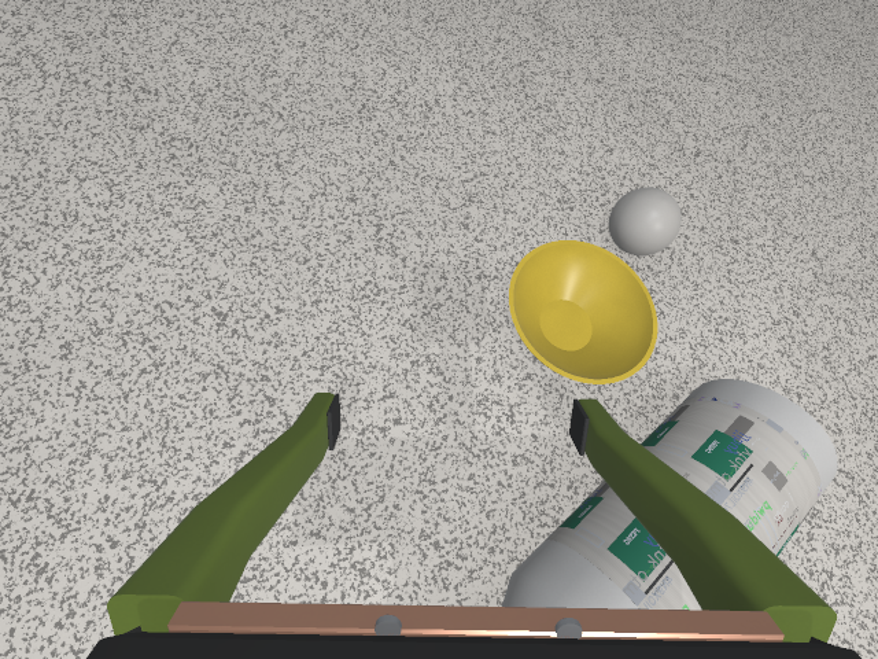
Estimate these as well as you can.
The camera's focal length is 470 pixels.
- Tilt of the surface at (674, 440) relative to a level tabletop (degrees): 65 degrees
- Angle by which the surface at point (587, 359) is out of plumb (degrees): 51 degrees
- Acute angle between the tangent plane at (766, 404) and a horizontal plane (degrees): 31 degrees
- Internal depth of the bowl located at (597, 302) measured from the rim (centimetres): 2.2 centimeters
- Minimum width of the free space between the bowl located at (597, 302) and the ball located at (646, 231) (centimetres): 1.9 centimeters
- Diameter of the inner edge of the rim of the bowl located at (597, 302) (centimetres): 7.7 centimeters
